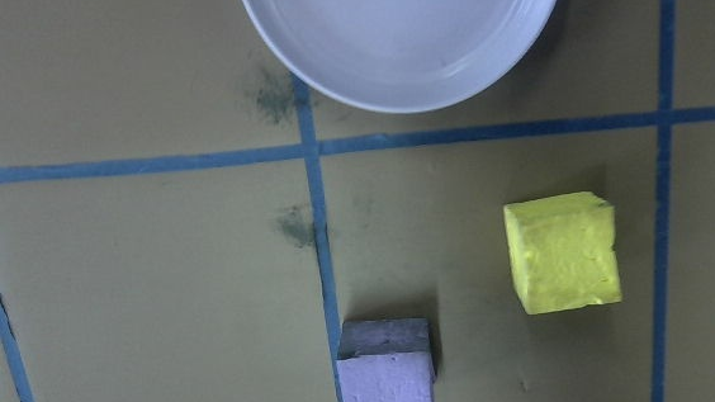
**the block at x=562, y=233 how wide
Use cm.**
Close to 6.7 cm.

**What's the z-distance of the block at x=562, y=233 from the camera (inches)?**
Depth: 14.0 in.

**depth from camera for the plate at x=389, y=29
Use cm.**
It's about 37.6 cm away.

